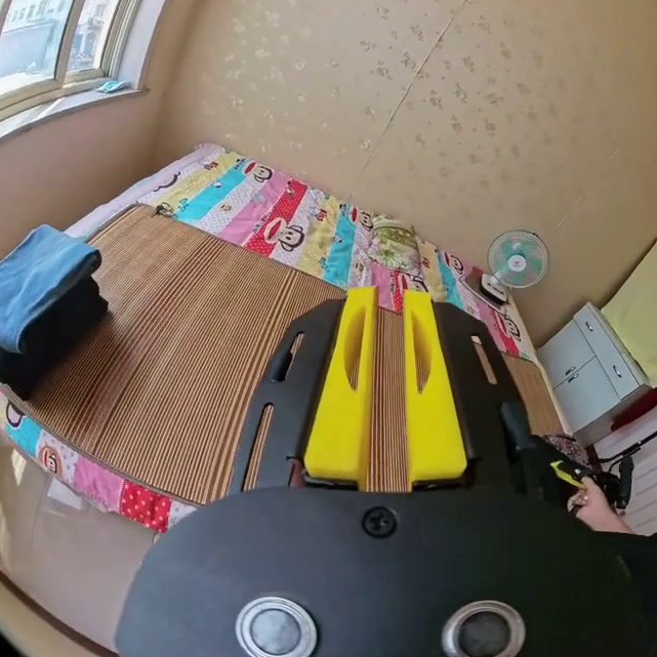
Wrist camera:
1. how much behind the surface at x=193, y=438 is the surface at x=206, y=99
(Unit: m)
0.77 metres
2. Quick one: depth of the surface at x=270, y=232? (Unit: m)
1.22 metres
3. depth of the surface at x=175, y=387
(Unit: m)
0.66 metres
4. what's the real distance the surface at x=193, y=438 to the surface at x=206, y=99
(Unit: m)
1.85 metres
